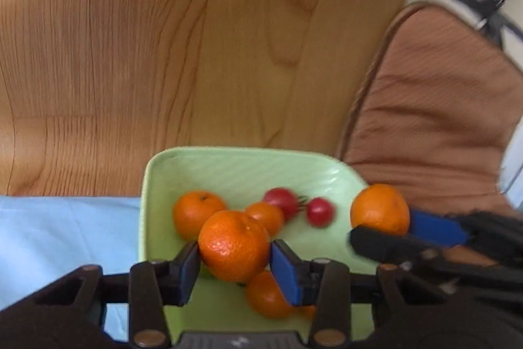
A vertical line starts at the photo's centre and slides sideways. To cross the brown cushion at column 439, row 106 before reaching a side edge, which way should it slide, right or left?
Right

If the gripper drifted off the red fruit at column 321, row 211 and ended up over the tangerine at column 235, row 244, which way did it drift, left or right?
Left

